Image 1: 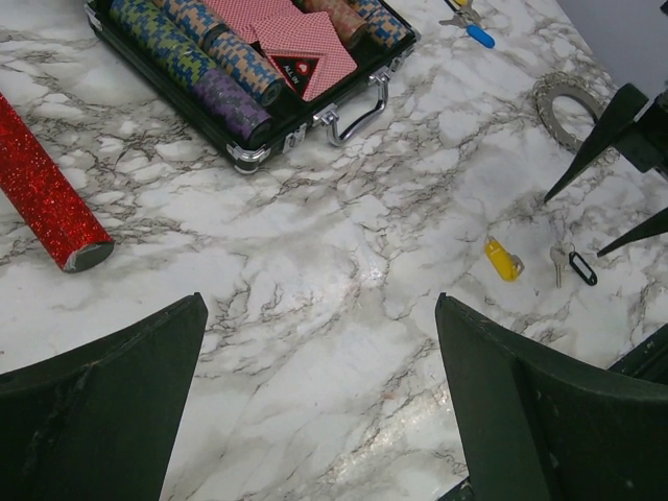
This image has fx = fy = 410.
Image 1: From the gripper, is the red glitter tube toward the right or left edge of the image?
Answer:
left
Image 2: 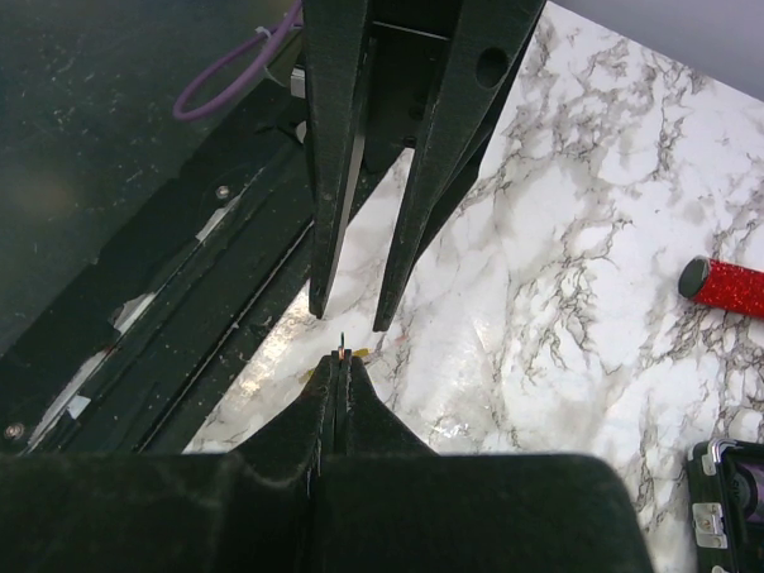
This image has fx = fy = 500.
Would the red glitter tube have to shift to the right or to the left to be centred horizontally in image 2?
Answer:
left
